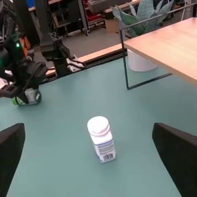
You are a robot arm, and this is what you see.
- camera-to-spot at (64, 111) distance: 20 inches
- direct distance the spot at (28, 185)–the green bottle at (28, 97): 11 inches
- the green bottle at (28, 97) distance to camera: 21 inches
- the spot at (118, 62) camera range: 28 inches
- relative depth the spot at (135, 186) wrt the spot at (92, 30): -152 inches
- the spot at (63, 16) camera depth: 141 inches
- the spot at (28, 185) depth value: 13 inches
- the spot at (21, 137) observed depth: 4 inches
